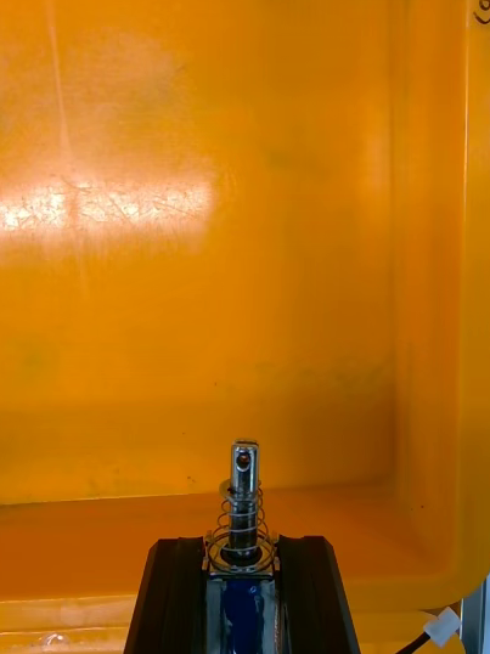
<question>Which one is more in the foreground, the surface at 457,411 or the surface at 125,232?</question>
<answer>surface at 457,411</answer>
<question>Which is more close to camera, the surface at 57,468 or the surface at 328,99?</question>
<answer>surface at 328,99</answer>
<question>What depth does the camera see the surface at 173,86 at? (in centimetres) Leave out the unit.</question>
<answer>21.6</answer>
<question>Along the viewing direction, how far away is the surface at 151,219? (in centimetres) Leave out the unit.</question>
<answer>22.8</answer>
<question>Give the depth of the surface at 416,484 relative to the camera. (in centimetres) Leave out the unit.</question>
<answer>22.5</answer>
<question>Based on this photo, what's the distance between the surface at 151,219 and the surface at 328,99? (in centimetres) Leave out the unit.</question>
<answer>9.9</answer>
